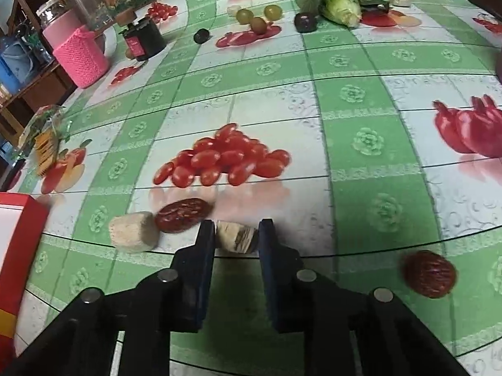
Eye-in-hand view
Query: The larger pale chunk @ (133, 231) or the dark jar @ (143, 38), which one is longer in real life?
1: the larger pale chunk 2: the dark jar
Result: 2
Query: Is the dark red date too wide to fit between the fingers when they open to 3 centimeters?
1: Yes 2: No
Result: 2
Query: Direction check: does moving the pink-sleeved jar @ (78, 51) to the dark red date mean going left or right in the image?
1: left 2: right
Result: 2
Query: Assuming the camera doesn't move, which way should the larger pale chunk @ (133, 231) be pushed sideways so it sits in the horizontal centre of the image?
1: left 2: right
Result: 2
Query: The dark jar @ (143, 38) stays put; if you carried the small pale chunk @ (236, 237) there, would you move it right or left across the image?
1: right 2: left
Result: 2
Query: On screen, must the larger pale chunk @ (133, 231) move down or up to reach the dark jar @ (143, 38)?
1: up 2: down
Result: 1
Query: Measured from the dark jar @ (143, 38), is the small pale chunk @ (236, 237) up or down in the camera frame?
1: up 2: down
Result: 2
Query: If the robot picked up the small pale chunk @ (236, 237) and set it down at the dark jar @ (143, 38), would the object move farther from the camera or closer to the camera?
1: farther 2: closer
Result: 1
